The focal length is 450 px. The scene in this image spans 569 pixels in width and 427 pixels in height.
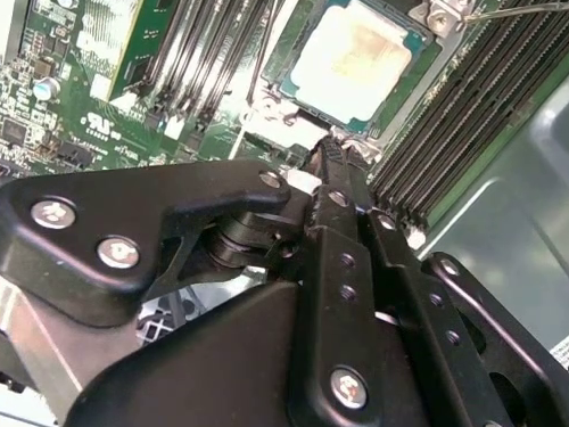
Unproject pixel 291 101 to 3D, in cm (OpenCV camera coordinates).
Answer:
(0.3, -5.2, 21.0)

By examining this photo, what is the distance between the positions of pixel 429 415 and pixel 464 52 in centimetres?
16.9

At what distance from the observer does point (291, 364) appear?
0.07m

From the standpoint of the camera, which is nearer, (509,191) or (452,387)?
(452,387)

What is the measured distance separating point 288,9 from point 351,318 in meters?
0.15

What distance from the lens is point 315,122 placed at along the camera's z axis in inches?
8.43

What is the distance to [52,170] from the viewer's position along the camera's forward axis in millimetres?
245

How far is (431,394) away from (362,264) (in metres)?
0.03

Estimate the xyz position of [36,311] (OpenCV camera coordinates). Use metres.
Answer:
(-0.036, 0.014, 0.067)

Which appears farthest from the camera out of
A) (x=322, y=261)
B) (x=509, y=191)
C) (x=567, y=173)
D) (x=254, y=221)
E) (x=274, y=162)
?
(x=274, y=162)

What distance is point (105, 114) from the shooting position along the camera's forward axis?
224 mm

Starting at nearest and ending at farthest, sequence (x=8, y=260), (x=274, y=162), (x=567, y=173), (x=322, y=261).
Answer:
(x=8, y=260) < (x=322, y=261) < (x=567, y=173) < (x=274, y=162)

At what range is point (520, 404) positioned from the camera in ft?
0.31

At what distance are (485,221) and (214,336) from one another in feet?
0.60

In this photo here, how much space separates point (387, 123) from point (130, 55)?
0.389 ft

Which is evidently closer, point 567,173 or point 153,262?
point 153,262

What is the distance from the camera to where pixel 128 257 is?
70 millimetres

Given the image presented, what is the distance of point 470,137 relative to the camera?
21.6 centimetres

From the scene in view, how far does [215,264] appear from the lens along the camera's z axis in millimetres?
109

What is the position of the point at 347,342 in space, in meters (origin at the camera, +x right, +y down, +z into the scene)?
(0.010, 0.020, 0.071)

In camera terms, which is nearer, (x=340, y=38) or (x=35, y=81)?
(x=340, y=38)

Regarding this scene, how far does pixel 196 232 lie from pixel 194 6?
13.0 cm

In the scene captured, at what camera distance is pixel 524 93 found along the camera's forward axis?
202 mm
